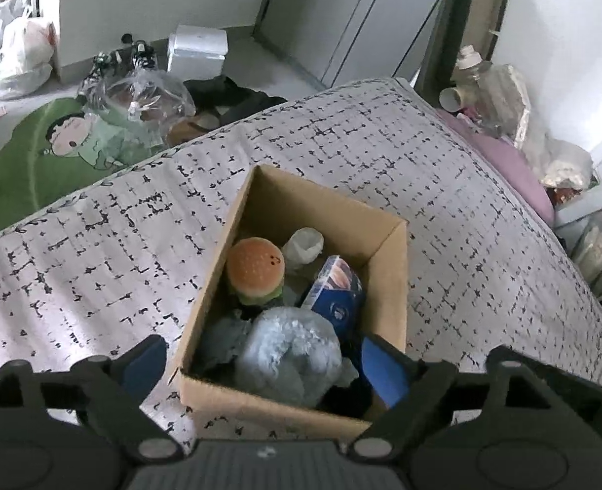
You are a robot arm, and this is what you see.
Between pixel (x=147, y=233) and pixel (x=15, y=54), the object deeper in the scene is pixel (x=15, y=54).
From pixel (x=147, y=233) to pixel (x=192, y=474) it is 0.324 meters.
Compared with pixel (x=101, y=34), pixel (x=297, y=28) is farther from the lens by 0.383 meters.
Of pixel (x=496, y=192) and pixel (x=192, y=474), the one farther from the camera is pixel (x=496, y=192).
